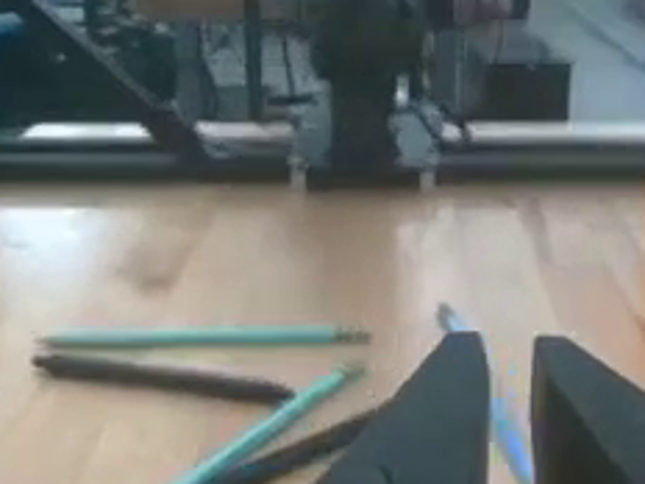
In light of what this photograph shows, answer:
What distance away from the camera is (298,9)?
1.909 ft

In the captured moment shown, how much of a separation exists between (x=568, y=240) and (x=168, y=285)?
28.5 cm

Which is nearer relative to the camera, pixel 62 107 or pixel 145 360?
pixel 145 360

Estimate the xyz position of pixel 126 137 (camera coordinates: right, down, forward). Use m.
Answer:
(-0.170, -0.092, 0.819)

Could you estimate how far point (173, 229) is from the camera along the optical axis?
2.268ft

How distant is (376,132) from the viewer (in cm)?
74.8

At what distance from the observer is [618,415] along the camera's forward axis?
8.1 centimetres

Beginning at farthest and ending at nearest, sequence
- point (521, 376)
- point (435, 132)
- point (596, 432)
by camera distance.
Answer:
point (435, 132), point (521, 376), point (596, 432)

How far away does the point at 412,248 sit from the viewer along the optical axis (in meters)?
0.639

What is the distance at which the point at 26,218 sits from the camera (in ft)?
2.391

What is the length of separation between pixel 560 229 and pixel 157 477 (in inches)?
14.98

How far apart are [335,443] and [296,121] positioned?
0.438m

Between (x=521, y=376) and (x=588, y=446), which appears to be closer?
(x=588, y=446)

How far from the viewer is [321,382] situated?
46.4 centimetres

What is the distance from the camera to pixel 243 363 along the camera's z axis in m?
0.497

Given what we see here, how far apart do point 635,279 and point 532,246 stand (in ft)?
0.275

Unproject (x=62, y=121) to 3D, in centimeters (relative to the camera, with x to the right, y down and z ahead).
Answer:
(-23.1, -10.9, 84.0)

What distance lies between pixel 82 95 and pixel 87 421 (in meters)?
0.453

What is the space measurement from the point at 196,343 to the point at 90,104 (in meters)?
0.388

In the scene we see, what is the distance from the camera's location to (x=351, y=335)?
20.38 inches

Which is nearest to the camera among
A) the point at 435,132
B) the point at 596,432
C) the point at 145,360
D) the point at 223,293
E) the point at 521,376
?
the point at 596,432

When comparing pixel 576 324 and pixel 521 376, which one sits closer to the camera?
pixel 521 376

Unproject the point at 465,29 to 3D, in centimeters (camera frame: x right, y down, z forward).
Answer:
(9.7, -14.3, 60.1)
